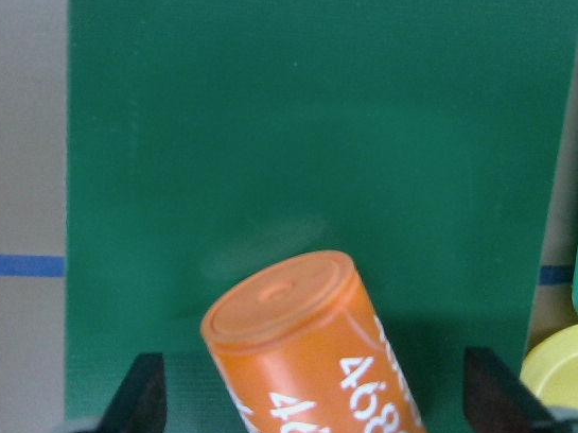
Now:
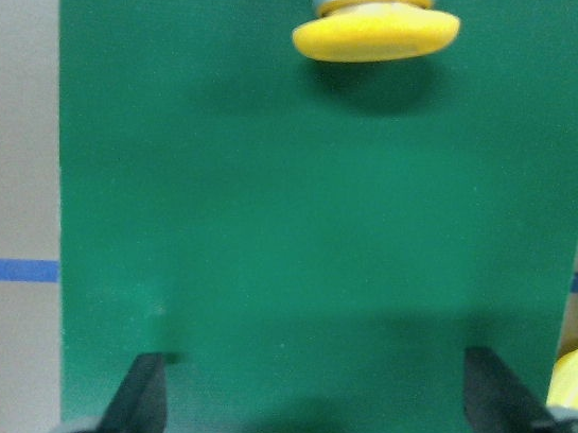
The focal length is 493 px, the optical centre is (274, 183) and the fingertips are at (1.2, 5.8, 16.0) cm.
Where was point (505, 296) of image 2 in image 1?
[482, 293]
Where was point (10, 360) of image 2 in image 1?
[10, 353]
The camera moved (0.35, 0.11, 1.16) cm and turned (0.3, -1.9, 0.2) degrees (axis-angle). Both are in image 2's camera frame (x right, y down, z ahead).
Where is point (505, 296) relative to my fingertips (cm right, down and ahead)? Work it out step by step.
Same point in image 1: (482, 293)
Lens distortion: small
With the camera's turn undone = (482, 293) rotated by (-0.3, 1.9, -0.2) degrees = (502, 297)
Parallax in x = 502 − 505 = -3 px, too small to triangulate
Depth ≈ 14.6 cm
Right of the camera = (x − centre x) × depth ÷ focal length = (505 − 274) × 14.6 ÷ 493 = 6.8 cm
Down from the camera = (y − centre y) × depth ÷ focal length = (296 − 183) × 14.6 ÷ 493 = 3.3 cm
Offset = (right, down, depth) − fingertips = (6.8, 3.3, 14.6) − (1.2, 5.8, 16.0) = (5.6, -2.5, -1.4) cm
If I closed now, would that point be between the fingertips? no
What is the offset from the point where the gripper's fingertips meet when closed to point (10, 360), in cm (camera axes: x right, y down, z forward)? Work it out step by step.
Same point in image 1: (10, 353)
Lens distortion: small
With the camera's turn undone = (10, 353) rotated by (-0.3, 1.9, -0.2) degrees = (31, 354)
Parallax in x = 31 − 10 = 21 px
Pixels from centre = 31 − 274 = -243 px
Depth = (focal length × move right − pixels from centre × move ahead) ÷ parallax = (493 × 0.35 − (-243) × 1.16) ÷ 21 = (172.55 − (-281.88)) ÷ 21 = 454.43 ÷ 21 = 21.6 cm
Right of the camera = (x − centre x) × depth ÷ focal length = (10 − 274) × 21.6 ÷ 493 = -11.6 cm
Down from the camera = (y − centre y) × depth ÷ focal length = (360 − 183) × 21.6 ÷ 493 = 7.8 cm
Offset = (right, down, depth) − fingertips = (-11.6, 7.8, 21.6) − (1.2, 5.8, 16.0) = (-12.8, 2.0, 5.6) cm
If I closed now, would that point be between the fingertips? no
